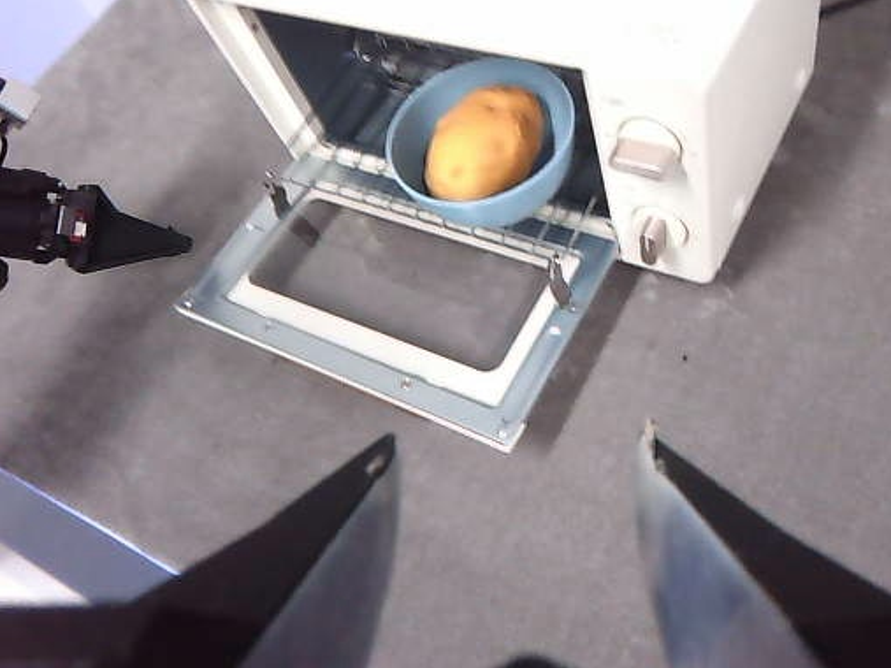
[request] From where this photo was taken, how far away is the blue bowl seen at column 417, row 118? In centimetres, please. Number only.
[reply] 51.4
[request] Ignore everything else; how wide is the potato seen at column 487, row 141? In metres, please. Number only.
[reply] 0.067
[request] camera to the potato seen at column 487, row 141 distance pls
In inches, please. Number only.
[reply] 18.7
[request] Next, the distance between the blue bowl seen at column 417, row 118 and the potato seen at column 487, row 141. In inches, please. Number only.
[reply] 2.6
